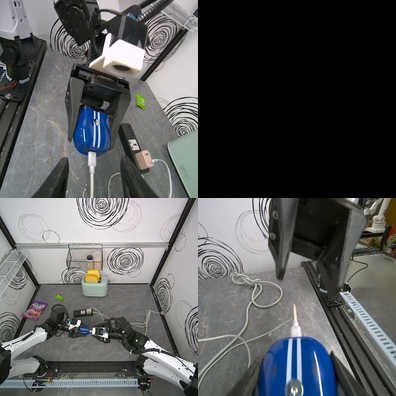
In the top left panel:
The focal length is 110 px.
The black power strip at (128, 137) — how far ahead of the fingertips along the approach axis?
A. 108 millimetres
B. 518 millimetres
C. 49 millimetres
D. 236 millimetres
Answer:
D
To grab the pinkish adapter at (143, 158), do I steer left or right?
A. left
B. right
Answer:
B
What lateral offset separates the white USB plug at (92, 159) from the gripper's fingertips, in millimetres?
Answer:
4 millimetres to the left
What's the remaining forward stroke to the white USB plug at (92, 159)?
A. 119 millimetres
B. 58 millimetres
C. 28 millimetres
Answer:
C
By how much, and which way, is the black power strip at (128, 137) off to the side of the gripper?
A. 118 millimetres to the right
B. 118 millimetres to the left
Answer:
A
